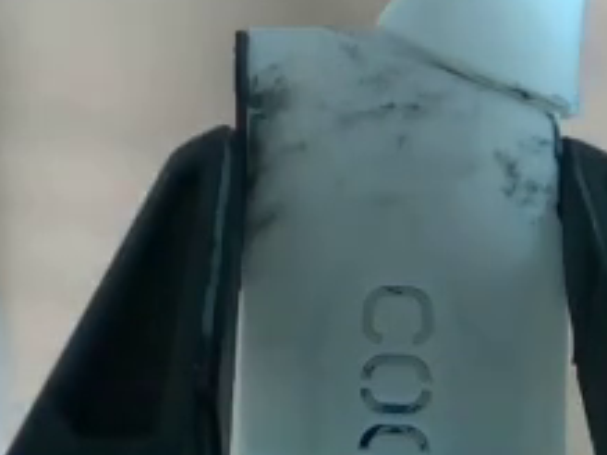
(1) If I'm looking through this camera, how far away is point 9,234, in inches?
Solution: 17.0 in.
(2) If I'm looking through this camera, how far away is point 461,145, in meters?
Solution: 0.128 m.
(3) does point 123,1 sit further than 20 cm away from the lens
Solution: Yep.
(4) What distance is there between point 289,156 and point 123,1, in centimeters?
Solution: 38.2 cm.
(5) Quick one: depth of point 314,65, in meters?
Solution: 0.130 m.
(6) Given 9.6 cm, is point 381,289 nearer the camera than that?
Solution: Nope.
